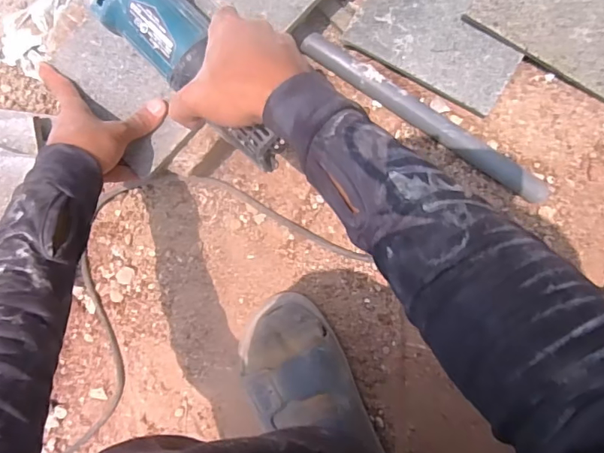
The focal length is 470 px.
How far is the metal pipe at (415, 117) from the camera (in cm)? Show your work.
Endpoints: (302, 38), (546, 199)
Actual size ≈ 27.2 cm
Size in the image = √((546 - 302)² + (199 - 38)²) = 292 px
Distance = focal length · actual size / size in the image = 470 · 27.2 / 292 = 43.8 cm
